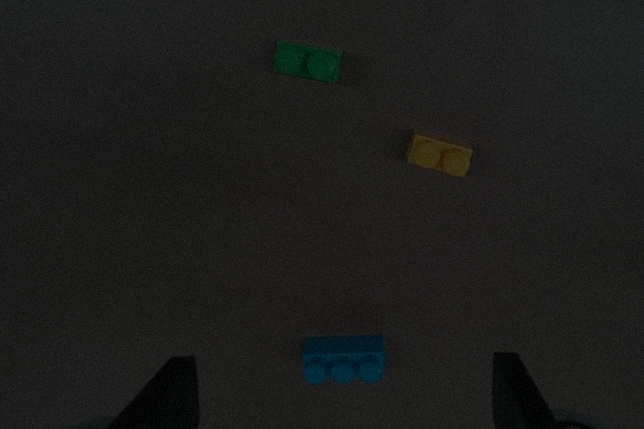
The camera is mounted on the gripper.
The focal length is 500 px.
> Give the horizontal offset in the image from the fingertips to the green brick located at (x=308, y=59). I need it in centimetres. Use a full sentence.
To be in line with the green brick located at (x=308, y=59), the fingertips should slide 5.8 cm to the left.
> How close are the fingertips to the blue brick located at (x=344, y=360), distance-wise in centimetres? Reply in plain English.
Straight-line range from the fingertips to the blue brick located at (x=344, y=360): 43.9 cm.
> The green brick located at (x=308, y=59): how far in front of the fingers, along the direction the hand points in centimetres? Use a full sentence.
Depth-wise, along the approach, the green brick located at (x=308, y=59) lies in front of the fingers by 33.1 cm.
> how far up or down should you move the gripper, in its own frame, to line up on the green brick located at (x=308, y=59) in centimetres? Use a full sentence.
The TCP, moving up or down in the tool frame to center on the green brick located at (x=308, y=59), needs to go 14.5 cm up.
